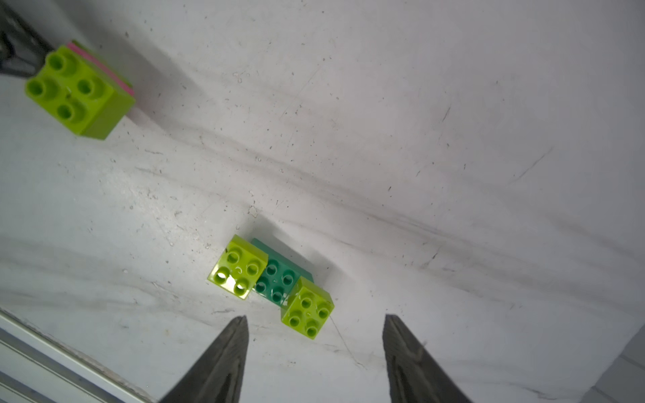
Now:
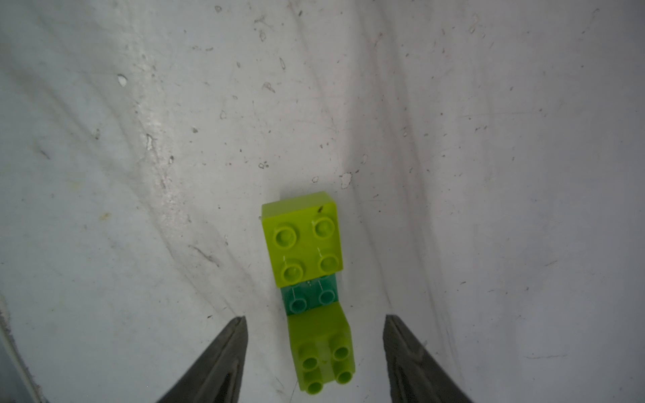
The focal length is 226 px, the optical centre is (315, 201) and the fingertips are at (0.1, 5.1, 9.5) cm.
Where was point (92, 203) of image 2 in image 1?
[157, 330]
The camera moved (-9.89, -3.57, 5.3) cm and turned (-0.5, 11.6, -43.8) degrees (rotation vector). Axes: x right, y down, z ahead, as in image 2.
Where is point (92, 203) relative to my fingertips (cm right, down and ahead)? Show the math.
Match in image 1: (157, 330)
Lens distortion: small, but non-square pixels can throw off triangulation
Depth by eye ≈ 10.9 cm
Right of the camera = (x − centre x) × depth ÷ focal length = (92 − 315) × 10.9 ÷ 226 = -10.8 cm
Down from the camera = (y − centre y) × depth ÷ focal length = (203 − 201) × 10.9 ÷ 226 = 0.1 cm
From the fingertips = (right, down, depth) − fingertips = (-10.8, 0.1, 10.9) − (0.1, 5.1, 9.5) = (-10.9, -5.0, 1.4) cm
Between the fingers? no
